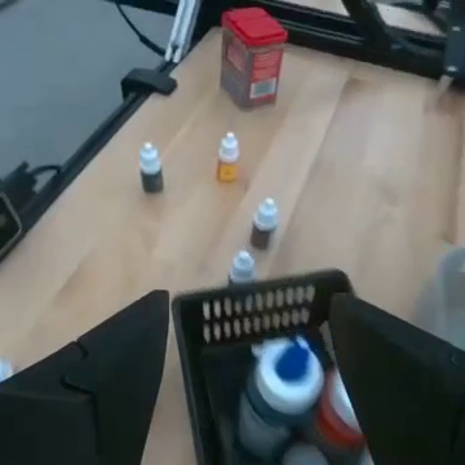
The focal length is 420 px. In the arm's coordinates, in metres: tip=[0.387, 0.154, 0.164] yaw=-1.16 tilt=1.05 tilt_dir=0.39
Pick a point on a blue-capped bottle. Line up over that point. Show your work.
Blue-capped bottle: pixel (289, 368)
Spot straight below the gripper: (226, 457)
Error right in the image: about 0.023 m
Error up in the image: about 0.015 m
Image right, in the arm's axes = (cos(yaw), sin(yaw)) = (cos(-1.16), sin(-1.16)) = (0.399, -0.917)
Image up, in the arm's axes = (-sin(yaw), cos(yaw)) = (0.917, 0.399)
Move = error right * image right + error up * image up = 0.023 * (0.399, -0.917) + 0.015 * (0.917, 0.399) = (0.023, -0.015) m
Goal = tip + move = (0.387, 0.154) + (0.023, -0.015) = (0.410, 0.139) m
Length of the move = sqrt(0.023^2 + (-0.015)^2) = 0.027 m
Lined up before moving (within 0.02 m)? 0.027 >= 0.02, so no
